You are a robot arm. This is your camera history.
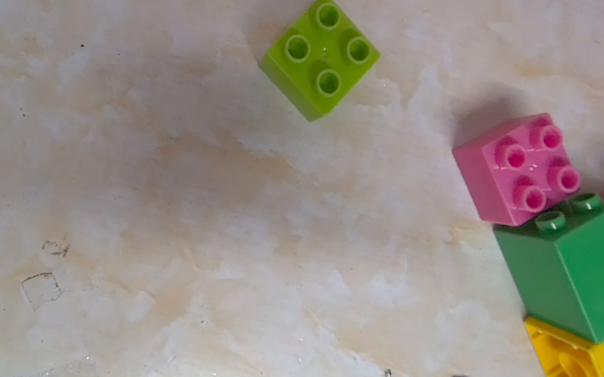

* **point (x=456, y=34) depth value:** 19.4 centimetres
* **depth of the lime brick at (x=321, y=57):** 15.7 centimetres
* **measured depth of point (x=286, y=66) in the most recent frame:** 15.5 centimetres
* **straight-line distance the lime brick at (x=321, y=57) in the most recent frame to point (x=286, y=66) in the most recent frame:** 1.3 centimetres
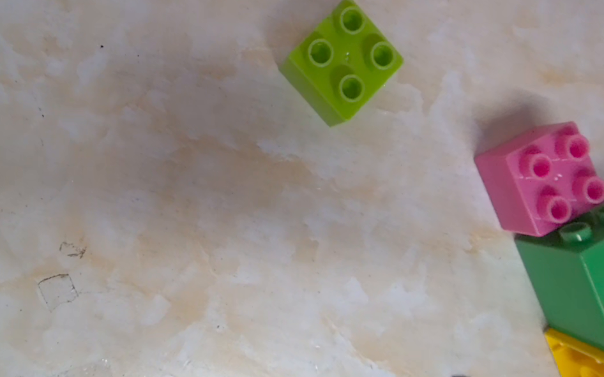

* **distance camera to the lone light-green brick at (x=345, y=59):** 15.6 centimetres
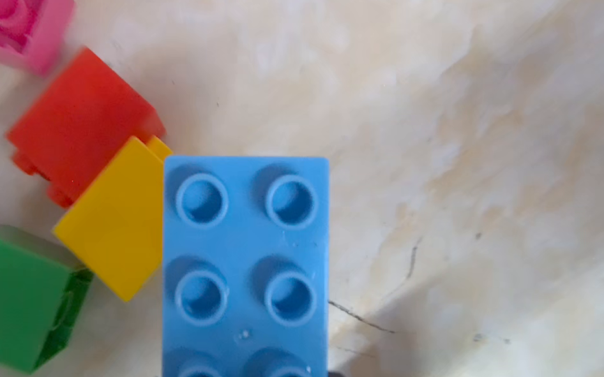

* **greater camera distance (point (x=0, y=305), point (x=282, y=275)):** Point (x=0, y=305)
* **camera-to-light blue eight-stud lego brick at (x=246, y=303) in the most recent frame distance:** 8.1 centimetres
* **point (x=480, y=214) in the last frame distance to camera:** 18.9 centimetres
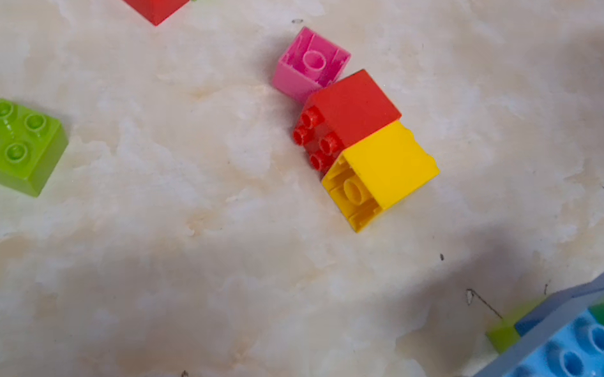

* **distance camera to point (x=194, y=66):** 24.0 centimetres
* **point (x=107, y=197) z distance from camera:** 19.5 centimetres
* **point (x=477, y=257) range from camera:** 24.4 centimetres
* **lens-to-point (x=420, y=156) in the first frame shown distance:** 19.1 centimetres
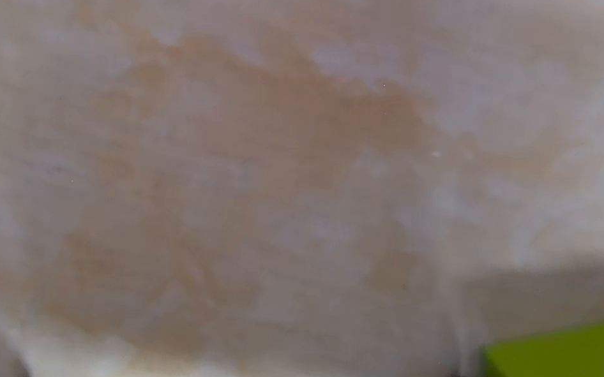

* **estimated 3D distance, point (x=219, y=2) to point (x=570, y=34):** 6.2 centimetres
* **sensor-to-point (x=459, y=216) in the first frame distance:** 19.6 centimetres
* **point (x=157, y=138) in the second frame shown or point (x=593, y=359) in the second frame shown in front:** Point (x=157, y=138) in the second frame shown
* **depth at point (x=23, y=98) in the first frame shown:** 14.8 centimetres
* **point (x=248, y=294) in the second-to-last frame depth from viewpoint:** 19.9 centimetres
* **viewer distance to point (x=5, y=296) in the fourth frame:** 16.5 centimetres
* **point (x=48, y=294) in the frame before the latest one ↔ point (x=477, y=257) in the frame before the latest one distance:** 21.0 centimetres
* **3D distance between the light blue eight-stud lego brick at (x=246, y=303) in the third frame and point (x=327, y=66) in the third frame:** 12.3 centimetres
